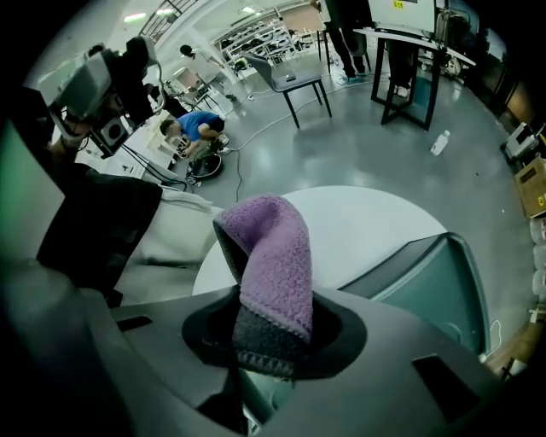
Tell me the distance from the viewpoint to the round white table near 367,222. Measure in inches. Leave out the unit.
6.2
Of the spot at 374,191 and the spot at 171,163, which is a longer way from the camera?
spot at 171,163
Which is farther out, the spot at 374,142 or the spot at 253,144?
spot at 253,144
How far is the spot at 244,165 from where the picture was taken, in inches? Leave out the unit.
50.7
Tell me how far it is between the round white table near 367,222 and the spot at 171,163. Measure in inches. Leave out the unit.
126.0
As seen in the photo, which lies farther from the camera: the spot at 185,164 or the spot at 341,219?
spot at 185,164
